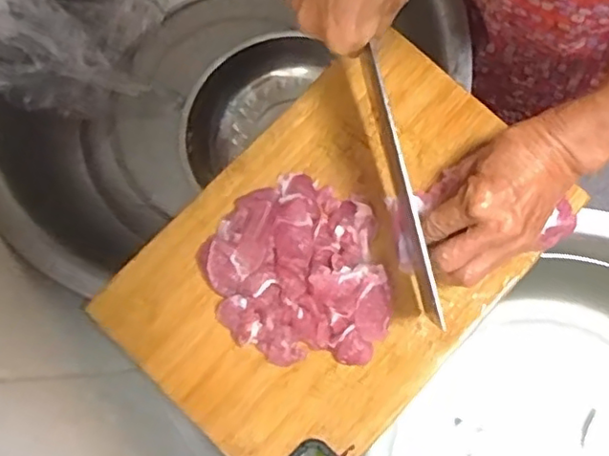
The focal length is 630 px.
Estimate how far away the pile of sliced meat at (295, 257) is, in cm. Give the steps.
Endpoints: (203, 268), (384, 268)
Actual size ≈ 13.4 cm
Size in pixels = 384 − 203 = 181 px
Distance = focal length × actual size / size in pixels = 630 × 13.4 / 181 = 46.6 cm
